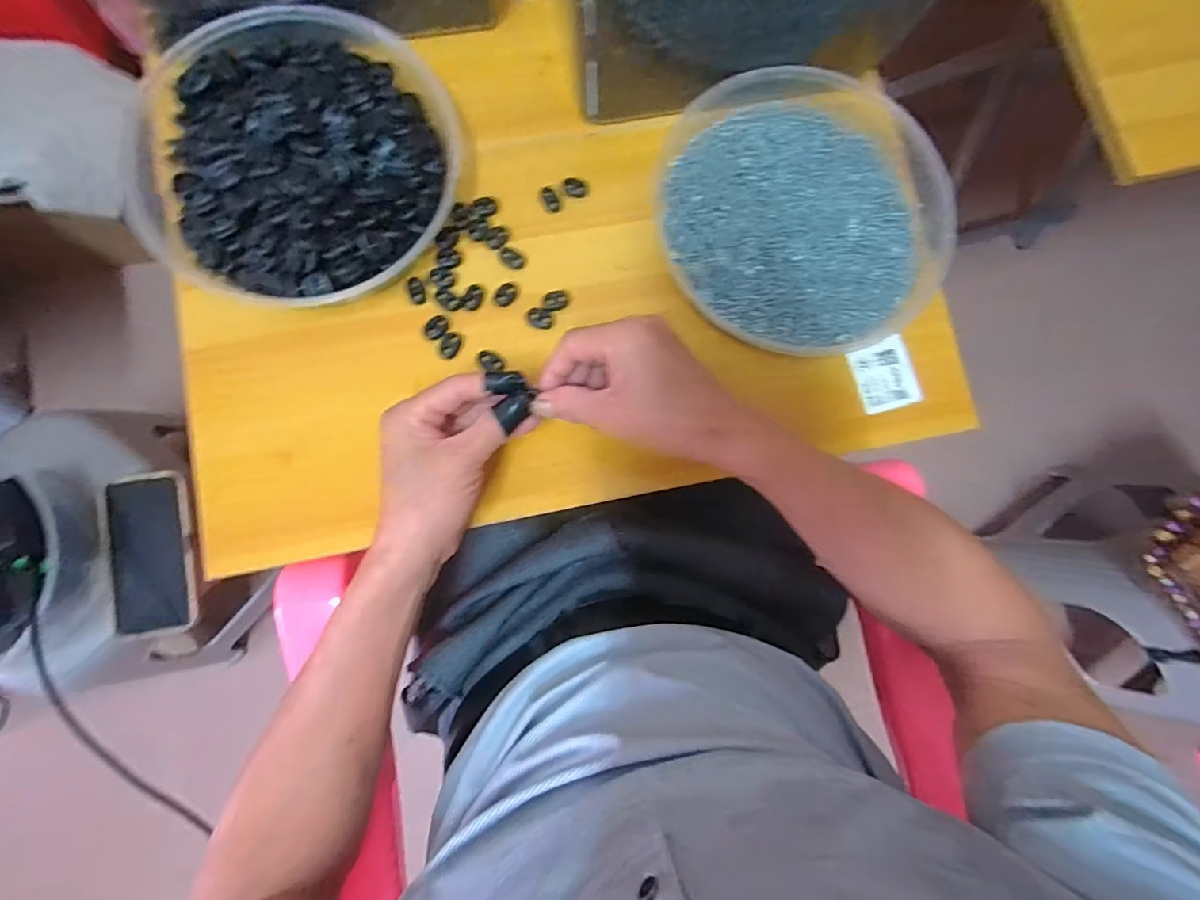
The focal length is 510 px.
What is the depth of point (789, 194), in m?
0.389
